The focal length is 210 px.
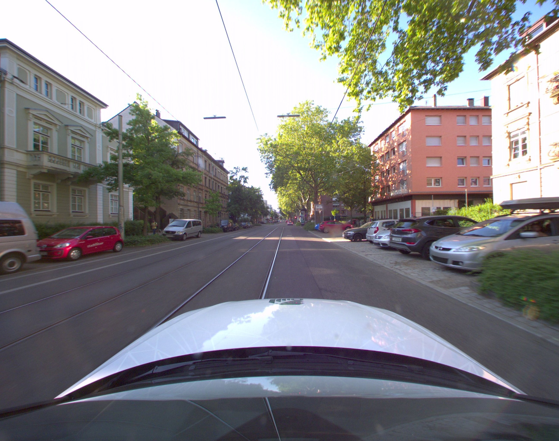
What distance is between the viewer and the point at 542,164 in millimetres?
13685

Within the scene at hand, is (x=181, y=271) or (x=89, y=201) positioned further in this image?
(x=89, y=201)

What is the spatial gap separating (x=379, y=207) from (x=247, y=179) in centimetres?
2830

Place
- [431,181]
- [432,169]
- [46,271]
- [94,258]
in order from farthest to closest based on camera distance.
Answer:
[431,181] → [432,169] → [94,258] → [46,271]

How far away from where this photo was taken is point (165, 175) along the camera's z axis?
1669cm

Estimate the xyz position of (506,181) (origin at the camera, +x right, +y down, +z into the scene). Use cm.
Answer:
(1741, -292, 1631)

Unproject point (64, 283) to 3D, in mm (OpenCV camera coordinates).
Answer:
(-5564, 1624, 5313)

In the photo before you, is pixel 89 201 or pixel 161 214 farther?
pixel 161 214

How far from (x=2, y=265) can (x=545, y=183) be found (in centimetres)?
2732

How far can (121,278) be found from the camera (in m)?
5.81

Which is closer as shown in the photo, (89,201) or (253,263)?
(253,263)

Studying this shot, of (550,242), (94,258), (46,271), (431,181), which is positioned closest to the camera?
(550,242)

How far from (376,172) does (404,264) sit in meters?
29.0

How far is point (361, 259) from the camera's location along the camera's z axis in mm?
8518

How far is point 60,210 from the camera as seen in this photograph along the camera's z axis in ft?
48.1

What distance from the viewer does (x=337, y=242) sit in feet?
49.4

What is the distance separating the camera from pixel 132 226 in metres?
19.4

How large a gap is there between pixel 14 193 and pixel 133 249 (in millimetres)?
7270

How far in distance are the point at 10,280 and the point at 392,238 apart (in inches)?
497

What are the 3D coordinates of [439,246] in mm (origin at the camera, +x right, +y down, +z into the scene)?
(4633, 811, 6205)

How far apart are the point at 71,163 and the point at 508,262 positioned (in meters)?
21.9

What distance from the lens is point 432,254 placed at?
6.39m

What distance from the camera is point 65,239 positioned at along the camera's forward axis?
9285 mm
